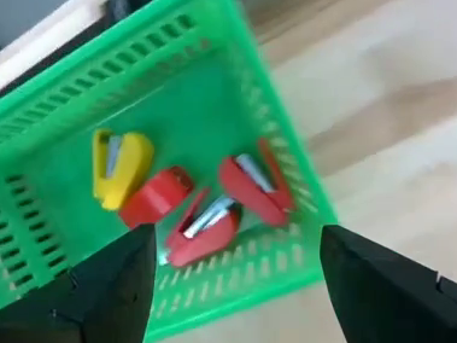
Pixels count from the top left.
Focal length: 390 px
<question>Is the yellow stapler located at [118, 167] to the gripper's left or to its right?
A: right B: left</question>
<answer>B</answer>
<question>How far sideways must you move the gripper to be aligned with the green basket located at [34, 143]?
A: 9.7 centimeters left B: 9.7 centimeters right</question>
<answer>A</answer>
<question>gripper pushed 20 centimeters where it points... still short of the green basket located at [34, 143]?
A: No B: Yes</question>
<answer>A</answer>
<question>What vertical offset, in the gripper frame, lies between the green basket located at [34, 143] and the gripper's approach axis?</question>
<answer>0.7 centimeters up</answer>
